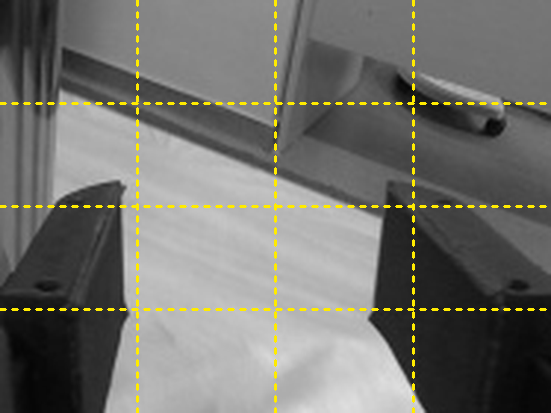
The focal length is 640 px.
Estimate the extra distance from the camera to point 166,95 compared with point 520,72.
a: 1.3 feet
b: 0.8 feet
a
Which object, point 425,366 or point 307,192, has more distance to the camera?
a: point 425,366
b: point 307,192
b
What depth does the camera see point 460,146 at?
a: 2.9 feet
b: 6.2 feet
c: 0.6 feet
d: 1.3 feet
b
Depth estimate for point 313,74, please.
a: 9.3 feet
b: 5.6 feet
b
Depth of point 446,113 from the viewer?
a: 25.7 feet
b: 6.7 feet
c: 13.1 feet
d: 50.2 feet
b
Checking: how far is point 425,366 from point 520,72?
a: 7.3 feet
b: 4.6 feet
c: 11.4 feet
b
